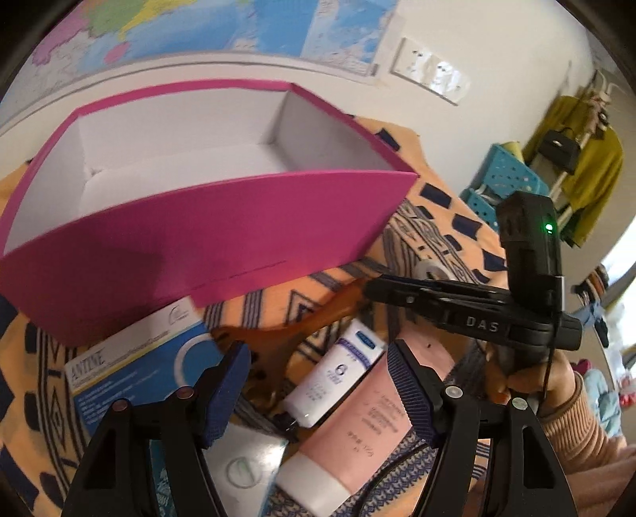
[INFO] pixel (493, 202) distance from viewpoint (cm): 69.9
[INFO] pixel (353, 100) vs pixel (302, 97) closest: pixel (302, 97)
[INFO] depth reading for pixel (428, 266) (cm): 25.1
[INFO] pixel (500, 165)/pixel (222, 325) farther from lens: pixel (500, 165)
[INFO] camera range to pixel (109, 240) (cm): 7.8
